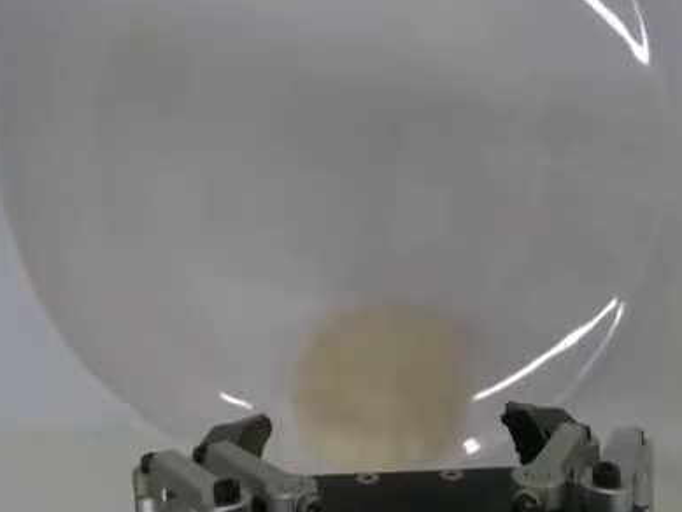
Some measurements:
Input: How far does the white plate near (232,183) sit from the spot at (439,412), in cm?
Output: 15.5 centimeters
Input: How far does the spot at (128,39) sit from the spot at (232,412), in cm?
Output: 18.2 centimeters
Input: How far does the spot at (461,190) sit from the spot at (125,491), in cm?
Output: 22.3 centimeters
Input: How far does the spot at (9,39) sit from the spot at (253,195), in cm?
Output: 12.9 centimeters
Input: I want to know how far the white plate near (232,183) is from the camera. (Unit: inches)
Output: 11.1 inches
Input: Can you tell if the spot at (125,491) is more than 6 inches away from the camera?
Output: yes
